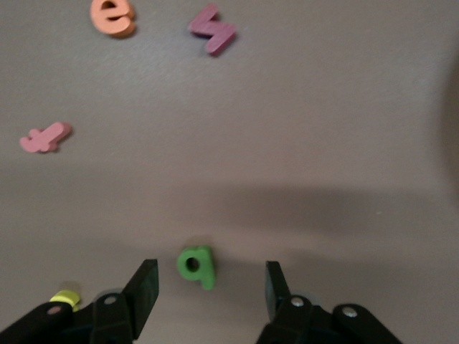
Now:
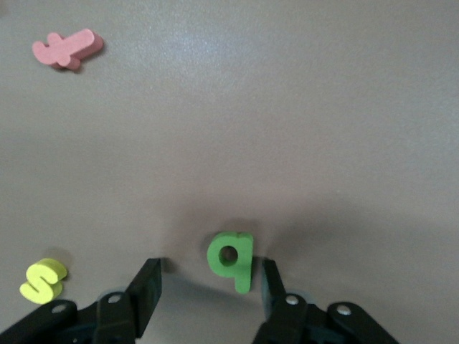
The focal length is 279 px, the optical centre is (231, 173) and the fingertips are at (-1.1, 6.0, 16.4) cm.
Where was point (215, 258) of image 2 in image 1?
[183, 268]
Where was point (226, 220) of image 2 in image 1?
[188, 238]
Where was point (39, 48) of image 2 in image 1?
[25, 141]
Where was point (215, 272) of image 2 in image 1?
[185, 278]
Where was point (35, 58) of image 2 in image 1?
[23, 149]
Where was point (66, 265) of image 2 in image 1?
[77, 292]
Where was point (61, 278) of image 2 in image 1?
[76, 303]
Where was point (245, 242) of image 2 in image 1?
[202, 253]
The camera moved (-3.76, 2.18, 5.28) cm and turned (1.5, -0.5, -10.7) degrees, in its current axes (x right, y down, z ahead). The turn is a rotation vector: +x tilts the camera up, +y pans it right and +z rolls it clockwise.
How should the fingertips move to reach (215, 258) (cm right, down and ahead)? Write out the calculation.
Match in image 1: (183, 268)
Lens distortion: small
Without the rotation = (183, 268) rotated by (-1.5, 0.5, 10.7) degrees = (167, 266)
Parallax in x = 167 - 215 = -48 px
Pixels from centre = 167 - 231 = -64 px
Depth = (focal length * move right - pixels from centre * move ahead) / parallax = (279 * (-3.76) - (-64) * 5.28) / (-48) = (-1049.04 - (-337.92)) / (-48) = -711.12 / (-48) = 14.8 cm
Right of the camera = (x - centre x) * depth / focal length = (215 - 231) * 14.8 / 279 = -0.8 cm
Down from the camera = (y - centre y) * depth / focal length = (258 - 173) * 14.8 / 279 = 4.5 cm
From the fingertips = (right, down, depth) - fingertips = (-0.8, 4.5, 14.8) - (-1.1, 6.0, 16.4) = (0.3, -1.5, -1.6) cm
Between the fingers? maybe
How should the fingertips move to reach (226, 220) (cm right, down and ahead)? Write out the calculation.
Match in image 1: (188, 238)
Lens distortion: small
Without the rotation = (188, 238) rotated by (-1.5, 0.5, 10.7) degrees = (178, 237)
Parallax in x = 178 - 226 = -48 px
Pixels from centre = 178 - 231 = -53 px
Depth = (focal length * move right - pixels from centre * move ahead) / parallax = (279 * (-3.76) - (-53) * 5.28) / (-48) = (-1049.04 - (-279.84)) / (-48) = -769.2 / (-48) = 16.0 cm
Right of the camera = (x - centre x) * depth / focal length = (226 - 231) * 16.0 / 279 = -0.3 cm
Down from the camera = (y - centre y) * depth / focal length = (220 - 173) * 16.0 / 279 = 2.7 cm
From the fingertips = (right, down, depth) - fingertips = (-0.3, 2.7, 16.0) - (-1.1, 6.0, 16.4) = (0.8, -3.3, -0.4) cm
Between the fingers? no
